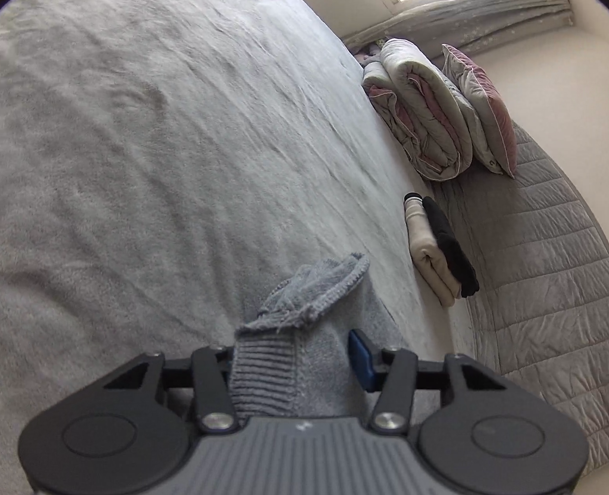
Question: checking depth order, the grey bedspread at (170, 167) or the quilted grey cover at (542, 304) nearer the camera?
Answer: the grey bedspread

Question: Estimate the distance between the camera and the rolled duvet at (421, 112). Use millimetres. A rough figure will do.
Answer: approximately 872 millimeters

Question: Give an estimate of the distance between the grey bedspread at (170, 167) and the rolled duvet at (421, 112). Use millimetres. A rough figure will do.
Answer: approximately 968 millimeters

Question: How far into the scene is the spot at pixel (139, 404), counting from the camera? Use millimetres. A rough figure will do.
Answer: approximately 59 millimeters

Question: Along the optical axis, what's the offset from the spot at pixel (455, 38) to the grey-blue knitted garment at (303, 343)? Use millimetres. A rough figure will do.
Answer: approximately -1526 millimeters

